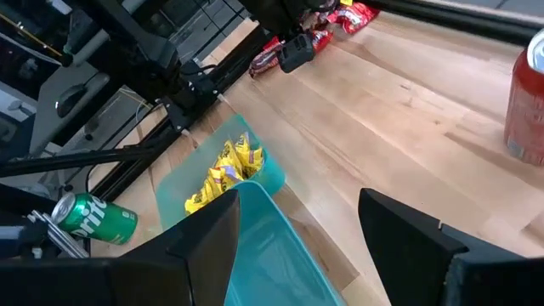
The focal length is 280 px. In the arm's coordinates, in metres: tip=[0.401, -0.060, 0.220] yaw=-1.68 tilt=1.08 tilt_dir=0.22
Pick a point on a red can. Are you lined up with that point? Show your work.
Red can: at (524, 127)
Where the gripper would land if lowered straight down: (408, 290)
Gap right in the image ≈ 0.131 m
Gap up in the image ≈ 0.106 m
Image right, in the arm's axes = (cos(yaw), sin(yaw)) = (cos(-1.68), sin(-1.68)) = (-0.109, -0.994)
Image up, in the arm's axes = (-sin(yaw), cos(yaw)) = (0.994, -0.109)
Move = gap right × image right + gap up × image up = 0.131 × (-0.109, -0.994) + 0.106 × (0.994, -0.109) = (0.091, -0.142) m
Goal = tip + move = (0.401, -0.060) + (0.091, -0.142) = (0.492, -0.202) m
Distance to move = √(0.091² + (-0.142)²) = 0.169 m
Lined up (within 0.02 m)? 0.169 ≥ 0.02, so no
